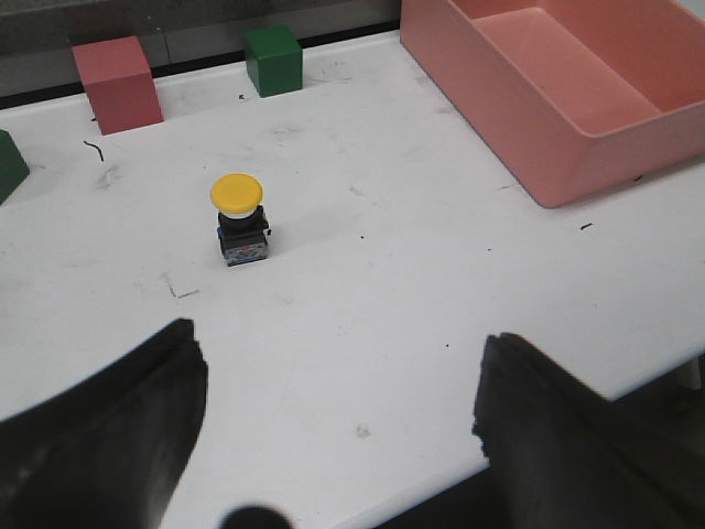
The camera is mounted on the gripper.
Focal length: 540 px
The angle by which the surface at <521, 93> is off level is 85 deg.
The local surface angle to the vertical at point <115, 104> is 1 deg.
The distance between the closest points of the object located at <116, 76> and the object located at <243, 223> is 16.1 cm.
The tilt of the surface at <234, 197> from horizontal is 8 deg.
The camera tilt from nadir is 35 deg.
